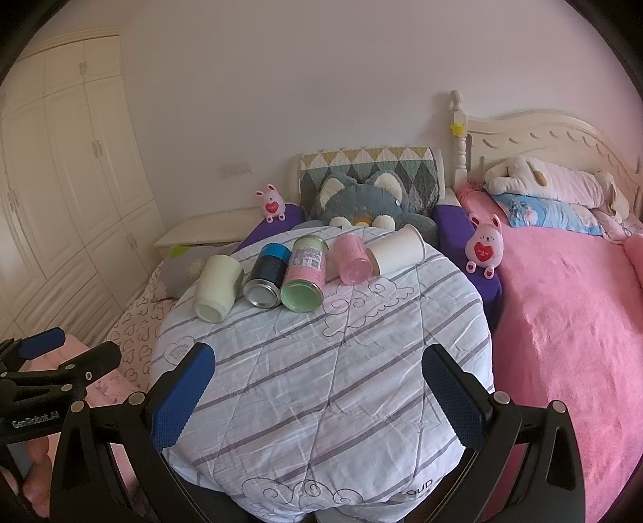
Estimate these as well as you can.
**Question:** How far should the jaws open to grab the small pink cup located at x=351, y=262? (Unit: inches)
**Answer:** Probably around 2.3 inches.

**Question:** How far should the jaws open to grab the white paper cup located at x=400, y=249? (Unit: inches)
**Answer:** Probably around 2.5 inches.

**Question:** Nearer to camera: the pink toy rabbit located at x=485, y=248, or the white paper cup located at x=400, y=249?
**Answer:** The white paper cup is in front.

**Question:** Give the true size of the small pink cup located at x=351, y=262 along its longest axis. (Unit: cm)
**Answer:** Best guess, 8.8 centimeters.

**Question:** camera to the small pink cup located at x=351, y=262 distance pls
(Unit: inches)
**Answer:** 15.6 inches from the camera.

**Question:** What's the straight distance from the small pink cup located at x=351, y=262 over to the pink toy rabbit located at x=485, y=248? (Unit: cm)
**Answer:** They're about 42.7 centimeters apart.

